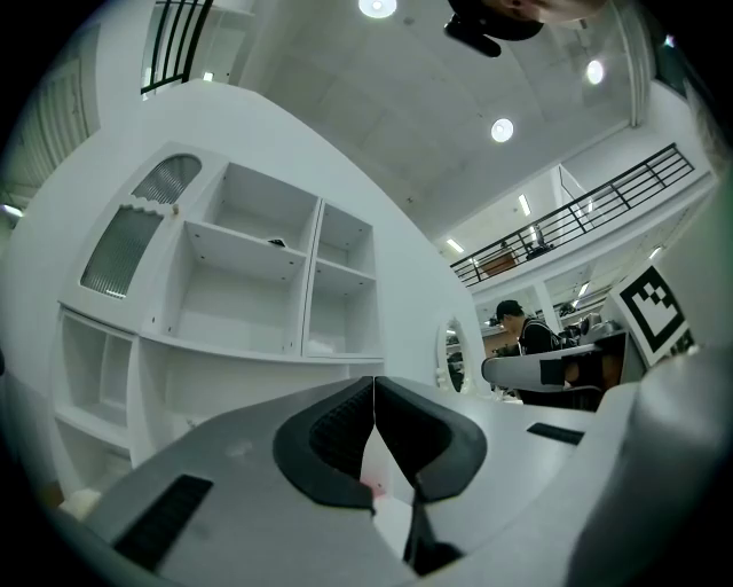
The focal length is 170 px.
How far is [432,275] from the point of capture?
5.120 feet

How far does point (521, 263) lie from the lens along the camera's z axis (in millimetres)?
3172

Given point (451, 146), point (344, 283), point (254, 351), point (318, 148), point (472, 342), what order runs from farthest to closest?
point (451, 146) → point (472, 342) → point (318, 148) → point (344, 283) → point (254, 351)

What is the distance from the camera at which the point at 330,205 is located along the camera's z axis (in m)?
0.677

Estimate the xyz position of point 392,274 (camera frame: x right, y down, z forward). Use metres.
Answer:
(0.164, -0.125, 1.164)

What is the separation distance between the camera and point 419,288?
1324 mm

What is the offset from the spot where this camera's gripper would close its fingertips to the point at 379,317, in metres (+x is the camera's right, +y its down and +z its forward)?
(0.034, 0.035, 0.515)

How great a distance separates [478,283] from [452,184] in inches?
110.12

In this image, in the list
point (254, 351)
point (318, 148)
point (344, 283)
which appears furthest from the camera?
point (318, 148)

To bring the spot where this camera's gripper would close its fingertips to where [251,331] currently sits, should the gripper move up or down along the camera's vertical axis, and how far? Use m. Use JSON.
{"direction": "down", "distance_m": 0.084}

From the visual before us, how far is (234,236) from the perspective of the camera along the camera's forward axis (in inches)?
15.98

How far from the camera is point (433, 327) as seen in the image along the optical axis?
1.254 m

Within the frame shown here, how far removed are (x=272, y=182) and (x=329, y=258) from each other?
17.27 inches

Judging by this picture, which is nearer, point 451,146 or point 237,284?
point 237,284

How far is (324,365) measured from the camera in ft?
2.192

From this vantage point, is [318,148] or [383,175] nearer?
[318,148]

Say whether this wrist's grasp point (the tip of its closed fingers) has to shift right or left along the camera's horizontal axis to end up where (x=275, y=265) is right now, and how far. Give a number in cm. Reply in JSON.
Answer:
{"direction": "left", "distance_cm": 32.4}

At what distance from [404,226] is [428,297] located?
0.732 meters

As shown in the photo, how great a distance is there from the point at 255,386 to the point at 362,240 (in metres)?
0.771

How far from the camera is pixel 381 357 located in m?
0.568

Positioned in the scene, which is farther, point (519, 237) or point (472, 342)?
point (519, 237)

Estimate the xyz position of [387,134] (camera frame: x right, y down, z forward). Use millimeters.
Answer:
(432, -3494, 3027)

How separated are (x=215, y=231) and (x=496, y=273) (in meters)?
5.059

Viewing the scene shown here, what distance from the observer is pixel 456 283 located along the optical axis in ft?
6.283

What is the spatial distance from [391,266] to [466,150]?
441.1 centimetres

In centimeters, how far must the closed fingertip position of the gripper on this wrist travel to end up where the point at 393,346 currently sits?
86.6

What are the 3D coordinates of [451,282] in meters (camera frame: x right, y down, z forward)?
(0.937, -0.115, 1.828)
